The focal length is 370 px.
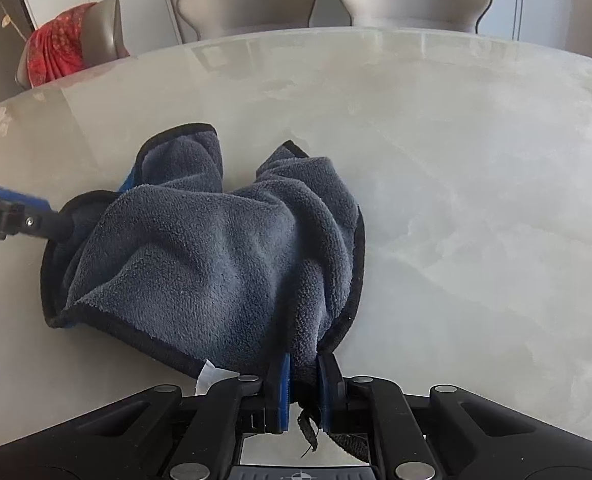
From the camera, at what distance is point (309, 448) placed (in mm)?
136

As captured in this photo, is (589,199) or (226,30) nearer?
(589,199)

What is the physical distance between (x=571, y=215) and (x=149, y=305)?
262mm

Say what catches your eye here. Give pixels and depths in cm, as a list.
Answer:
- pale marbled counter (505, 193): 23.5 cm

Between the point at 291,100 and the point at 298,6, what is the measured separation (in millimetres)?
796

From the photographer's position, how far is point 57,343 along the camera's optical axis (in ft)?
0.65

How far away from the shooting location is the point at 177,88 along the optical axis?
1.448 ft

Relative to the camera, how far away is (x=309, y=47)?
0.48 m

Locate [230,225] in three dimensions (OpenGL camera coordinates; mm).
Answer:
(-30, 7, -176)

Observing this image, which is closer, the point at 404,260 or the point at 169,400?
the point at 169,400

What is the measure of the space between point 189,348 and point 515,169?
0.26 meters

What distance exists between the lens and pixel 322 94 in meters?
0.36

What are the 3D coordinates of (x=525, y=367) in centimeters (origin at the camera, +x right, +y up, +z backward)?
(11.0, -5.9, -15.2)

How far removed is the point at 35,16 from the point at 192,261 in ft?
6.12

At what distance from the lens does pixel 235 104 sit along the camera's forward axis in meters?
0.37

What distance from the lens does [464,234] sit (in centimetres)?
21.4

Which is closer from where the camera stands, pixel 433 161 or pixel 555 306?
pixel 555 306

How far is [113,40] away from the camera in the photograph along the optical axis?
2.932ft
